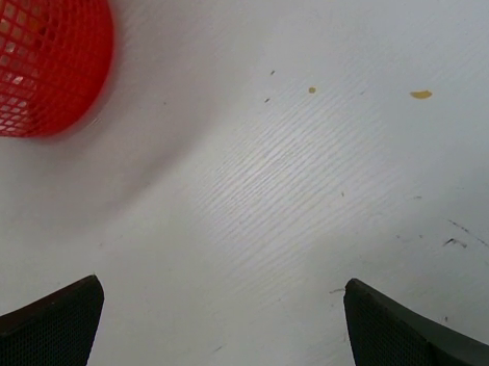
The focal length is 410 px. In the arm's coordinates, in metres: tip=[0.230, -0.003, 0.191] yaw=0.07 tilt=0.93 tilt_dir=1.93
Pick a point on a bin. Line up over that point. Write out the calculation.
Bin: at (1, 58)
Where the gripper would land: (315, 260)
Gap right in the image: about -0.193 m
Gap up in the image: about 0.138 m
Image right, in the arm's axes = (cos(yaw), sin(yaw)) = (cos(0.07), sin(0.07)) = (0.998, 0.070)
Image up, in the arm's axes = (-sin(yaw), cos(yaw)) = (-0.070, 0.998)
Move = gap right * image right + gap up * image up = -0.193 * (0.998, 0.070) + 0.138 * (-0.070, 0.998) = (-0.202, 0.124) m
New position = tip + move = (0.230, -0.003) + (-0.202, 0.124) = (0.028, 0.121) m
Distance to move = sqrt((-0.202)^2 + 0.124^2) = 0.237 m
Lined up before moving (within 0.02 m)? 0.237 >= 0.02, so no
